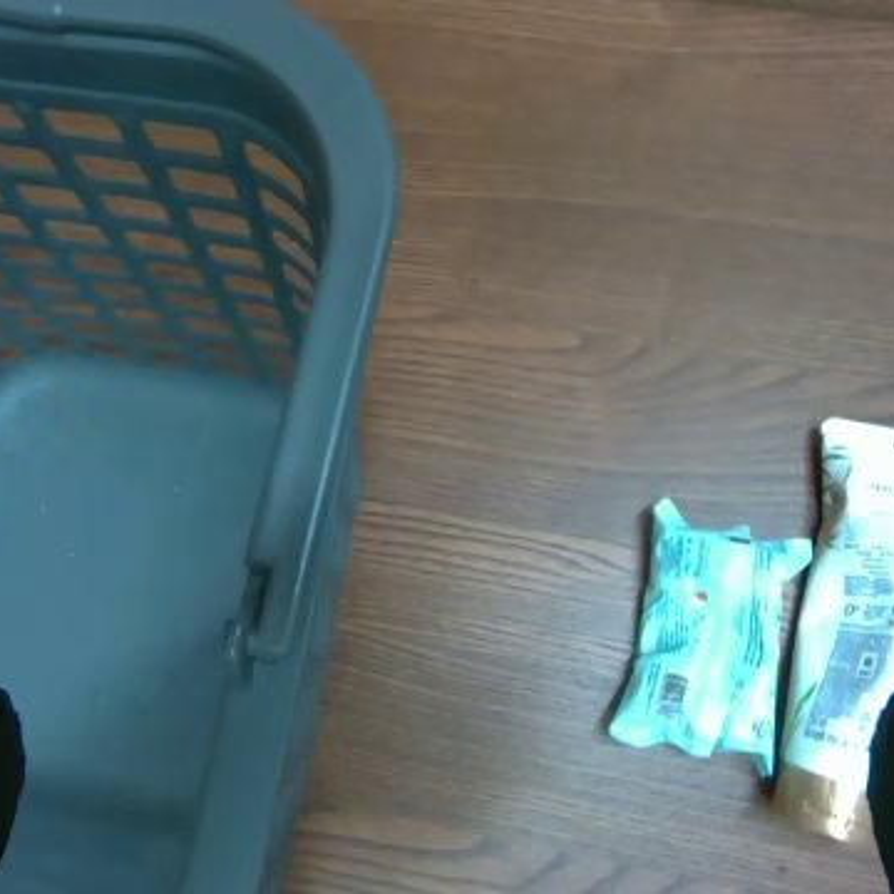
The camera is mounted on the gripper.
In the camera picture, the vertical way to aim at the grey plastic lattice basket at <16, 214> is up.
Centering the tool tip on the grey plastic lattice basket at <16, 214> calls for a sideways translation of 0.17m left.
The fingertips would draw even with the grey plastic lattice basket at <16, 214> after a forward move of 0.26m.
